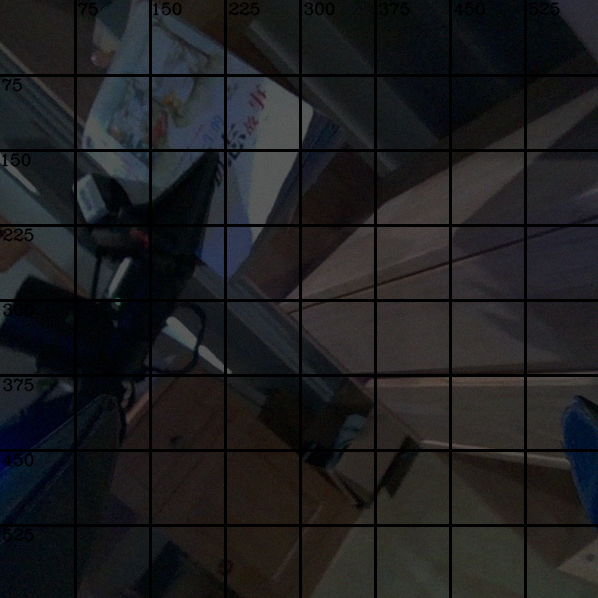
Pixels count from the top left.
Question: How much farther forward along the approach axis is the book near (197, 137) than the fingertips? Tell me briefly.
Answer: 32.4 cm or so.

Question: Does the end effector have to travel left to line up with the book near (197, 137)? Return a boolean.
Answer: True

